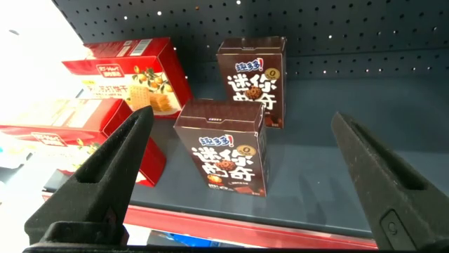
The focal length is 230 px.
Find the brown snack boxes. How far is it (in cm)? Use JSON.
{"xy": [228, 152], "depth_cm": 25.3}
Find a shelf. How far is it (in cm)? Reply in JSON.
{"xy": [308, 140], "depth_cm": 37.9}
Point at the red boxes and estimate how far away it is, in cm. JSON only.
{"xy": [133, 70], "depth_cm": 37.2}
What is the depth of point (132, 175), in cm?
10.0
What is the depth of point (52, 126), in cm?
28.8
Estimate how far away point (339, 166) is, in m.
0.342
